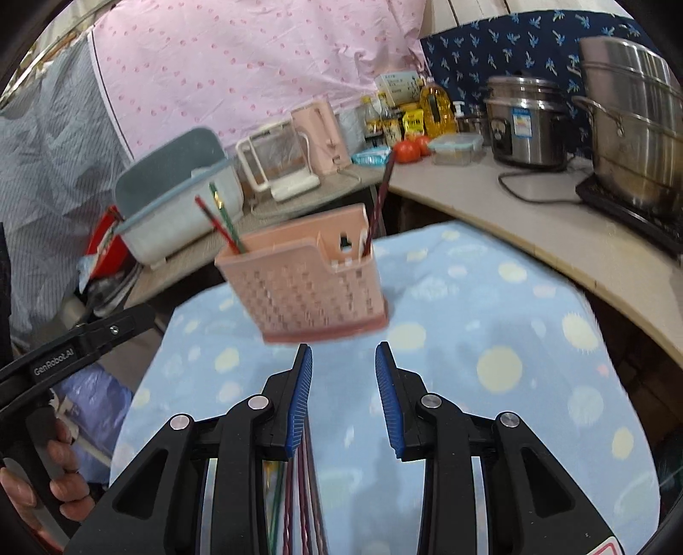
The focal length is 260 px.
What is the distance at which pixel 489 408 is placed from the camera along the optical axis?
21.1 centimetres

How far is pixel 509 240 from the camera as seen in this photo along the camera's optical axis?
36.9cm

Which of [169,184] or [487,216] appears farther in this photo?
[169,184]

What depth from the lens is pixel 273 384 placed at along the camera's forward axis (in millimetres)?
90

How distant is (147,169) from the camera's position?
0.612 meters

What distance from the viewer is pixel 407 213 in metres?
0.835

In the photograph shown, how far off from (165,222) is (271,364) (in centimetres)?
53.2

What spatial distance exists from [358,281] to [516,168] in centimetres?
60.8

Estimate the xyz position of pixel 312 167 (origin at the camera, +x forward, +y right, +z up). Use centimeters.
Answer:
(78.9, -10.1, 38.7)

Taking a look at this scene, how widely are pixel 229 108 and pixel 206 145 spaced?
181mm

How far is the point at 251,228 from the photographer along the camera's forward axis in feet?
2.027

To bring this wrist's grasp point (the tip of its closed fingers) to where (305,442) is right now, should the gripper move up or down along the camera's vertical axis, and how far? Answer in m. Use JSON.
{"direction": "down", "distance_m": 0.125}

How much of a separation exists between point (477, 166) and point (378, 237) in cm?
38.4

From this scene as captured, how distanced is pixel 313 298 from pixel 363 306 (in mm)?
60

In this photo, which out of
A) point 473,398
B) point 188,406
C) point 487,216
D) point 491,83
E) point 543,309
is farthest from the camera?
point 491,83

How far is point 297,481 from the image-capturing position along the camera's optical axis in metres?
0.206

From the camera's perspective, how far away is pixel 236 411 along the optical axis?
0.070 meters

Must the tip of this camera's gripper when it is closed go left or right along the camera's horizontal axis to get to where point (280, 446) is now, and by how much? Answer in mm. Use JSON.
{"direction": "left", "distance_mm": 19}

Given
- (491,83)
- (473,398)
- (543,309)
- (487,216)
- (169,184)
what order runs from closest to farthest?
(473,398) < (543,309) < (487,216) < (491,83) < (169,184)

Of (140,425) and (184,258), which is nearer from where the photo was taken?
(140,425)

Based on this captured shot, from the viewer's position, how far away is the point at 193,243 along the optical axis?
69.1 centimetres

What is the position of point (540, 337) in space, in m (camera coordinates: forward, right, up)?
(0.245, 0.232, -0.059)

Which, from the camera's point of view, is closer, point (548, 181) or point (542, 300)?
point (542, 300)

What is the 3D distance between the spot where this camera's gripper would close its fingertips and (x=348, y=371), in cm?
18.2

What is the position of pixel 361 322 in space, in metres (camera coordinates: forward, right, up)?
(0.333, 0.023, -0.044)

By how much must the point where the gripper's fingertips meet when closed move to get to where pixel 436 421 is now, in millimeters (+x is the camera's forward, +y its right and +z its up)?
(-61, 26, -3)

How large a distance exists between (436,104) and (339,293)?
0.797 m
